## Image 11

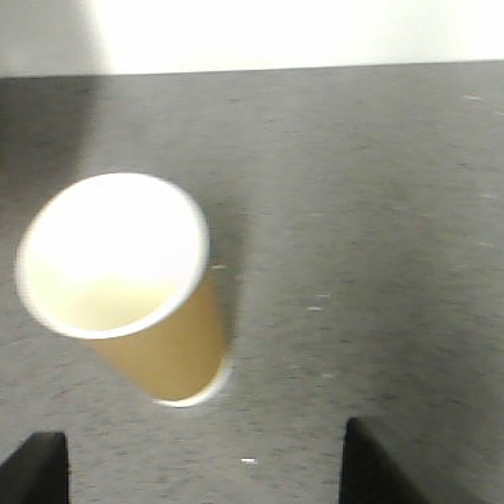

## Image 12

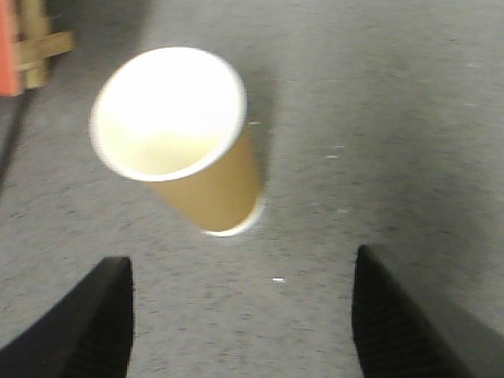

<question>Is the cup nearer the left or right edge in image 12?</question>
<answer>Left</answer>
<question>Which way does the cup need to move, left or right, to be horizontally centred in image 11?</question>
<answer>Right</answer>
